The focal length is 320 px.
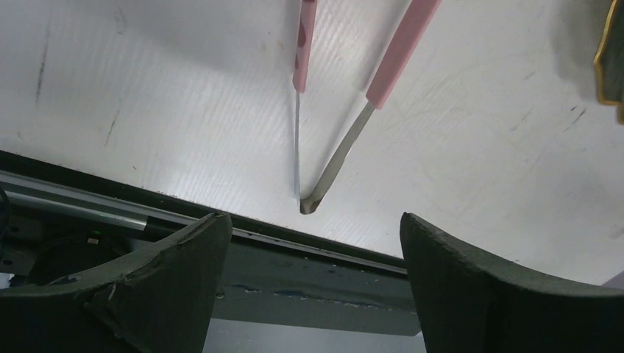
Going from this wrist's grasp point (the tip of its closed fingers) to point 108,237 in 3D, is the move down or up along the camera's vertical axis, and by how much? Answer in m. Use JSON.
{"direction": "down", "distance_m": 0.029}

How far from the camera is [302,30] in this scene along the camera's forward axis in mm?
181

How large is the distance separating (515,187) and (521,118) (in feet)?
0.32

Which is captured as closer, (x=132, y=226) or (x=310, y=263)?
(x=132, y=226)

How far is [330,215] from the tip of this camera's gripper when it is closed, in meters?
0.16

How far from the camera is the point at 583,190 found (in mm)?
398

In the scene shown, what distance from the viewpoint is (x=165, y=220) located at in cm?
27.0

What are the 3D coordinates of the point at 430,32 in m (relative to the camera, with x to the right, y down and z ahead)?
(0.079, -0.102, 0.219)

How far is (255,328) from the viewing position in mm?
414

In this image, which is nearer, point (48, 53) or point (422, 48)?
point (48, 53)

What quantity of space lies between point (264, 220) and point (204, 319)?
0.18m

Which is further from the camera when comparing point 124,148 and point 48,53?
point 124,148

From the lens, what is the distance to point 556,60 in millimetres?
261

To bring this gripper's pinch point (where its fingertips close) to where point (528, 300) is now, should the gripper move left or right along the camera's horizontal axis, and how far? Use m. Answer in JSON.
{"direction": "right", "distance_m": 0.041}

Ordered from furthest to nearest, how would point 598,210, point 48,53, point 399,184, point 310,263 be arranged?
1. point 598,210
2. point 310,263
3. point 399,184
4. point 48,53

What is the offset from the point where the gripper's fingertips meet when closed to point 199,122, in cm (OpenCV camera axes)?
(-7.9, -5.8, 7.0)

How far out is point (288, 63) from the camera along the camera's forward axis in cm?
20.9

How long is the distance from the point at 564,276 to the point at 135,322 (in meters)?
0.70

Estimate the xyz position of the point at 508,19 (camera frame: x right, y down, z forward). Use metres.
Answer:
(0.138, -0.115, 0.227)

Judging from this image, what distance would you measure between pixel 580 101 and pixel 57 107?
421 mm

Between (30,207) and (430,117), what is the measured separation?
0.31 metres

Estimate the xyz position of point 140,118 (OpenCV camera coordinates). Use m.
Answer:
(-0.115, -0.040, 0.209)

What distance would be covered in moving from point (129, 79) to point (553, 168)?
414mm

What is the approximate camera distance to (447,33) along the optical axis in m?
0.22

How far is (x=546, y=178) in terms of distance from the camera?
1.186ft

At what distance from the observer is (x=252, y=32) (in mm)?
192

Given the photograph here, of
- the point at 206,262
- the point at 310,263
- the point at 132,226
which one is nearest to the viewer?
the point at 206,262
